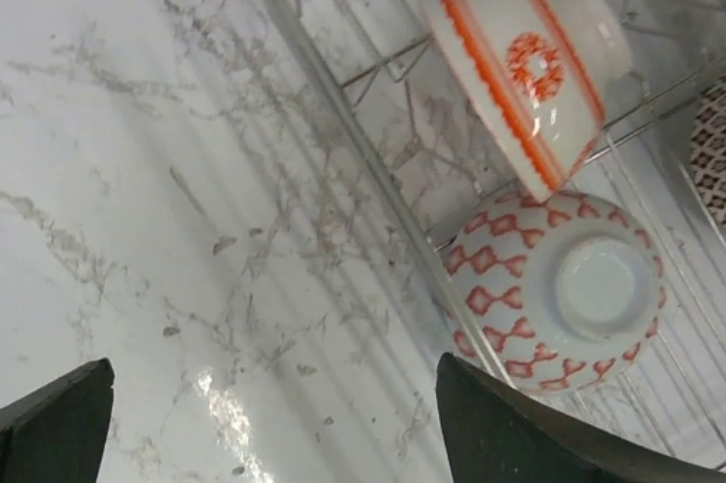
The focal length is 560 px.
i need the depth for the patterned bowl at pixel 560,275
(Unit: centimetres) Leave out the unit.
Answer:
26
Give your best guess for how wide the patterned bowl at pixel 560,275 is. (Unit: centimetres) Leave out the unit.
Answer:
9
